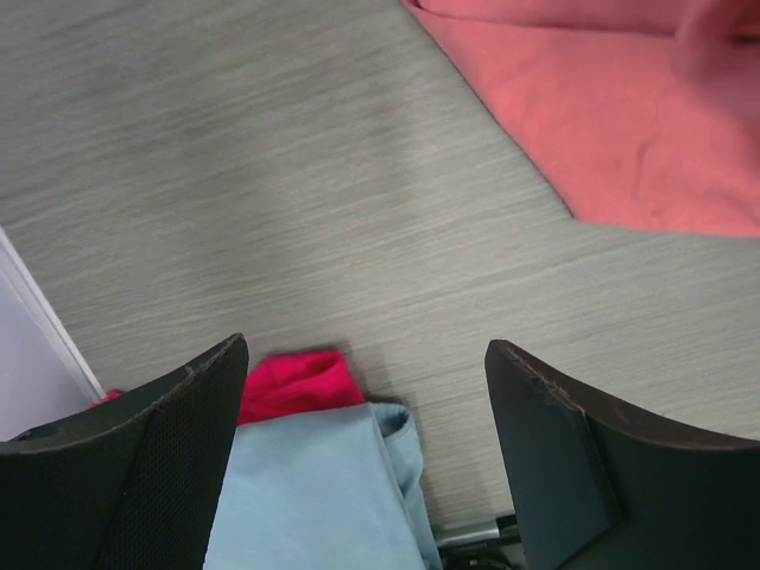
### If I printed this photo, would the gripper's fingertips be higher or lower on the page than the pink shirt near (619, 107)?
lower

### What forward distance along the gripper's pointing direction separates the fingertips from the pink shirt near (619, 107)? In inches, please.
7.2

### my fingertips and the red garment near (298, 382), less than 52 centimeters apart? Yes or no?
yes

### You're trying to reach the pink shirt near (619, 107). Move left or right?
right

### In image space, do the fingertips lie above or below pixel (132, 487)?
above

